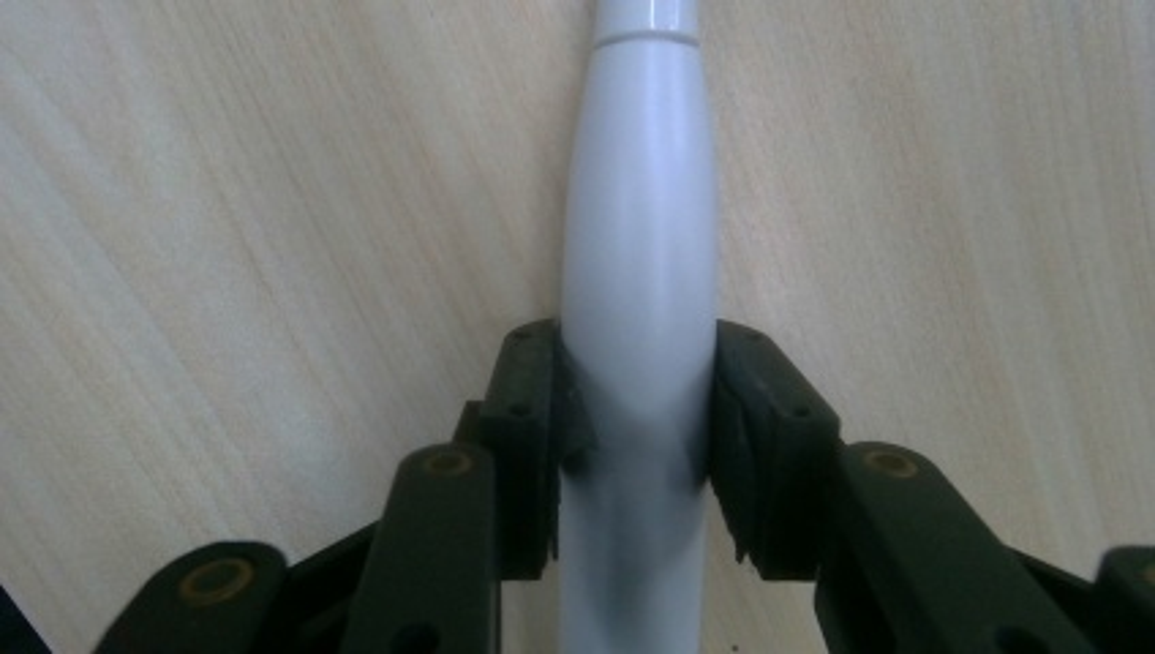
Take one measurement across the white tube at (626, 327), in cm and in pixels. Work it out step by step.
Real span ≈ 2.2 cm
Edge pixels: (562, 327), (715, 327)
Span in pixels = 715 − 562 = 153 px
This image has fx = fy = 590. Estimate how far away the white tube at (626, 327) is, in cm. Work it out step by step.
Depth = focal length × real span / span in pixels = 590 × 2.2 / 153 = 8.5 cm
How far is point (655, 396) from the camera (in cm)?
8.4
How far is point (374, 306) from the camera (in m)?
0.107
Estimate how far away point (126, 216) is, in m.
0.101
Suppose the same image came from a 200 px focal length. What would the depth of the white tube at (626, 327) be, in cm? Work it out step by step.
Depth = focal length × real span / span in pixels = 200 × 2.2 / 153 = 2.9 cm
